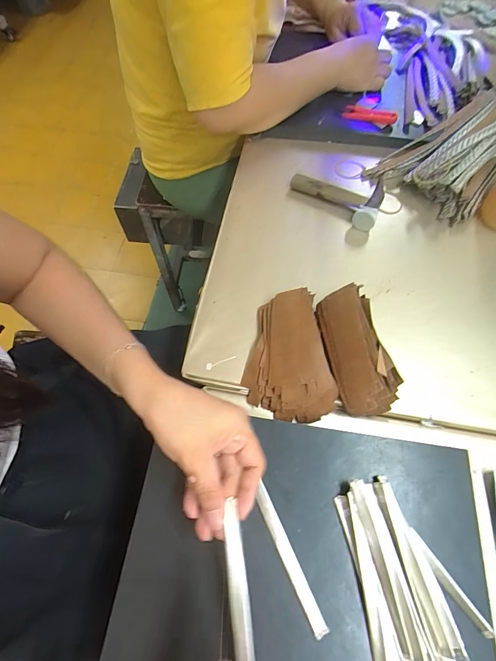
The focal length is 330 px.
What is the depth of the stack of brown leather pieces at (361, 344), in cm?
36.1
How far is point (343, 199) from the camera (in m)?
0.47
